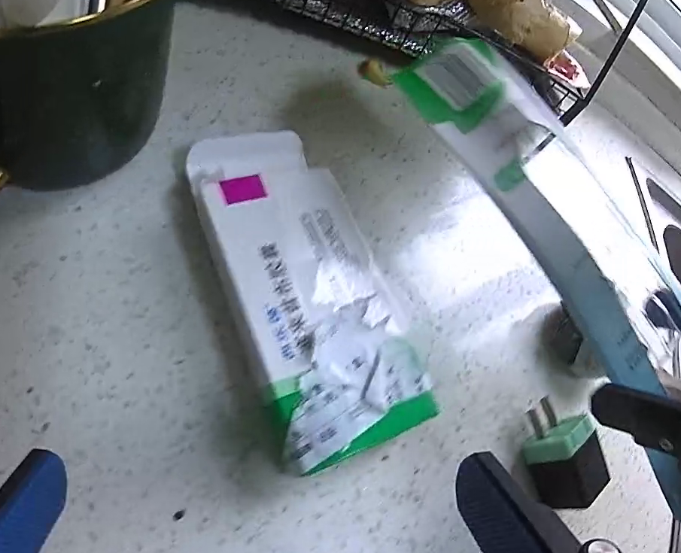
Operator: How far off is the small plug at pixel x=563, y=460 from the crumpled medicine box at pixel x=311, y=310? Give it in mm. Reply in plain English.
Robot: The distance separating the crumpled medicine box at pixel x=311, y=310 and the small plug at pixel x=563, y=460 is roughly 142 millimeters.
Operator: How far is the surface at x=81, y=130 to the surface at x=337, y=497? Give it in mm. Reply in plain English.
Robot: The surface at x=81, y=130 and the surface at x=337, y=497 sit about 174 millimeters from each other.
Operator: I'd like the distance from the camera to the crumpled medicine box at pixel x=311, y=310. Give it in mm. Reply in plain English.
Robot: The estimated depth of the crumpled medicine box at pixel x=311, y=310 from the camera is 163 millimeters.
